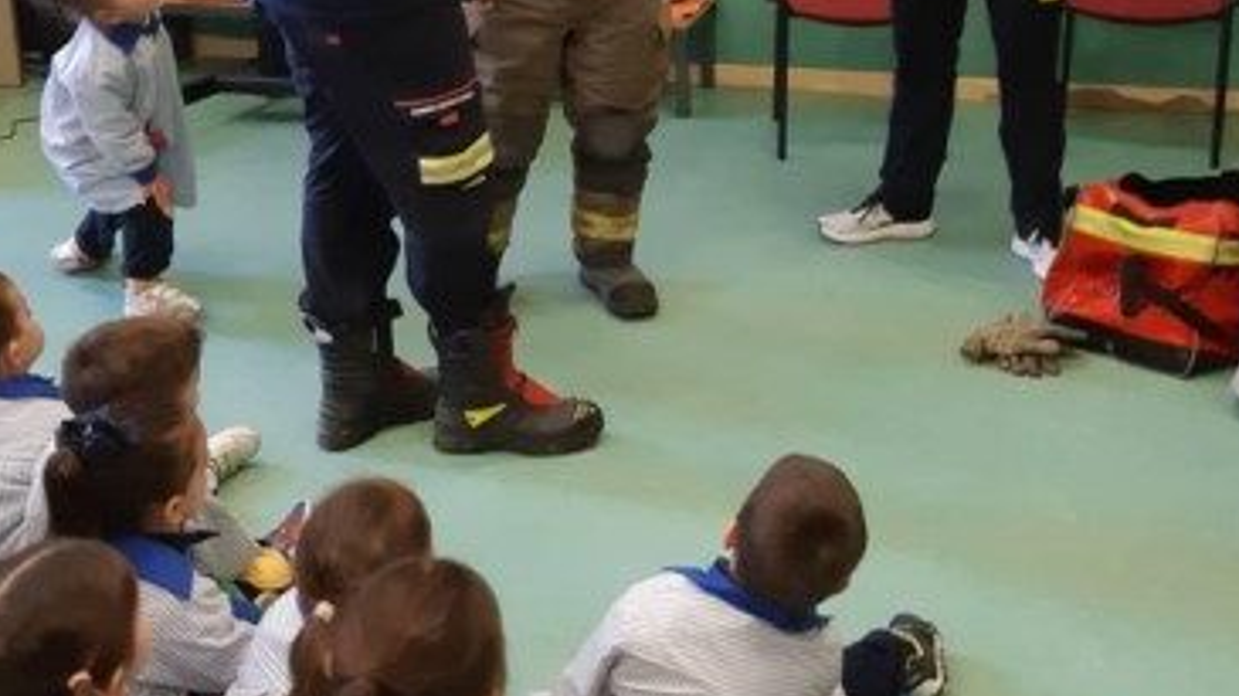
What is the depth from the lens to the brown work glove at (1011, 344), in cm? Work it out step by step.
Edge pixels: (972, 330), (1069, 357)
Actual size parallel to the image plane ≈ 19.8 cm
Size in the image = √((1069 − 972)² + (357 − 330)²) = 101 px
Focal length ≈ 1640 px
Depth = focal length × actual size ÷ size in the image = 1640 × 19.8 ÷ 101 = 321.5 cm
